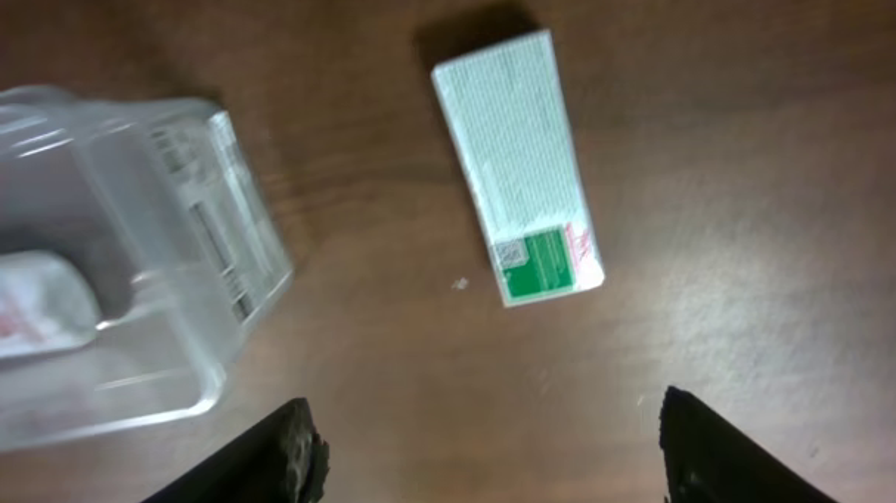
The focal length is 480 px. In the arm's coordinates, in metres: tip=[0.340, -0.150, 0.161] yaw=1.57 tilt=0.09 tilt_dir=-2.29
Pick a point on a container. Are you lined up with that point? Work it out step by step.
Container: pixel (129, 196)
Spot straight below the gripper: (489, 213)
Offset right in the image: about -0.127 m
Offset up in the image: about 0.022 m
Image right, in the arm's axes = (cos(yaw), sin(yaw)) = (cos(1.57), sin(1.57)) = (0.001, 1.000)
Image up, in the arm's axes = (-sin(yaw), cos(yaw)) = (-1.000, 0.001)
Move = offset right * image right + offset up * image up = -0.127 * (0.001, 1.000) + 0.022 * (-1.000, 0.001) = (-0.022, -0.127) m
New position = tip + move = (0.340, -0.150) + (-0.022, -0.127) = (0.318, -0.277) m
Distance to move = sqrt((-0.022)^2 + (-0.127)^2) = 0.129 m
Lined up (within 0.02 m)? 0.129 >= 0.02, so no
